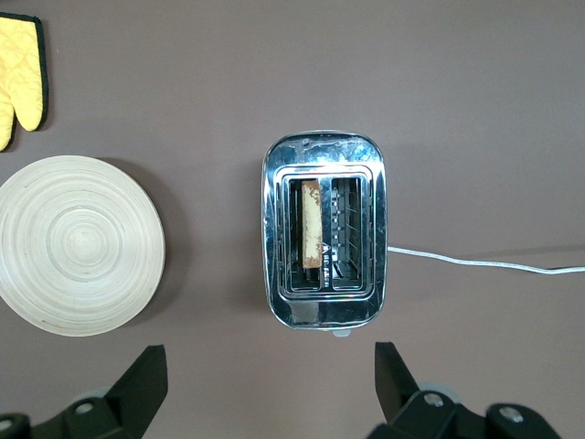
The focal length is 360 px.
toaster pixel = column 324, row 155
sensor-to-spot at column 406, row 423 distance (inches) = 3.7
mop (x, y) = Not in the image.
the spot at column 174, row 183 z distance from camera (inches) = 24.0
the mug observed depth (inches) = Not in the image.
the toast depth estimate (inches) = 16.0
